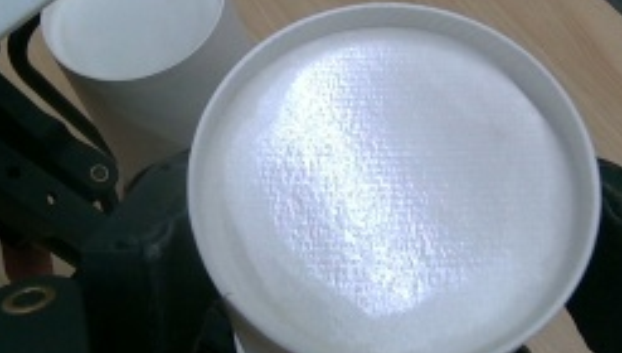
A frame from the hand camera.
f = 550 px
> distance camera the top cup at [396, 197]
[cm]
7.7
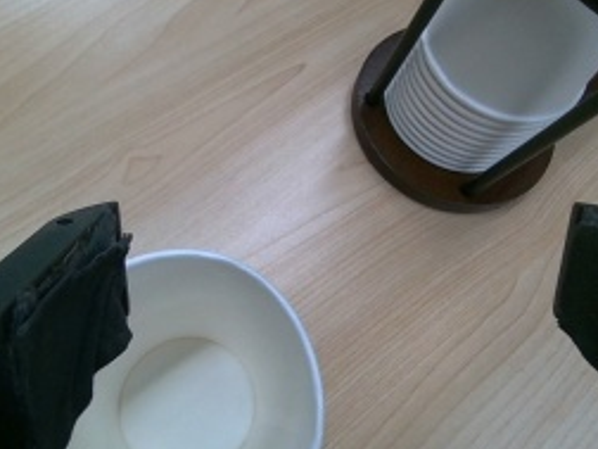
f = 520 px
> distance camera the single white paper cup at [191, 402]
[cm]
20.8
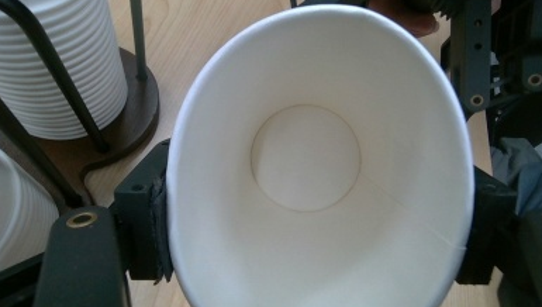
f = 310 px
> distance camera the cup at [318, 166]
[cm]
13.2
